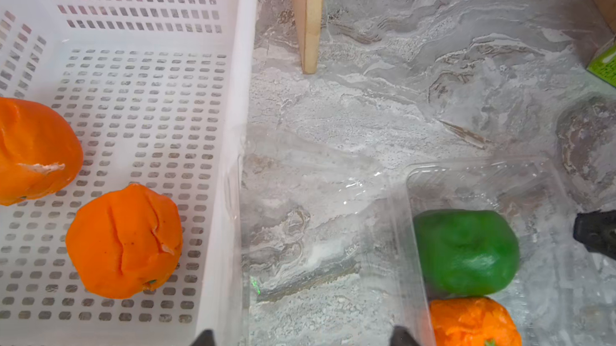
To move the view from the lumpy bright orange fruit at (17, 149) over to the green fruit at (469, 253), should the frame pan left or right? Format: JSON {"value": "right"}
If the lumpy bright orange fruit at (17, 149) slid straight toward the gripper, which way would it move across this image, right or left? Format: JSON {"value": "right"}
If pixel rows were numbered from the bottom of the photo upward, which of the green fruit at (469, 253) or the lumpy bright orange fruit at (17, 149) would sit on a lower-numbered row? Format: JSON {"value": "the green fruit"}
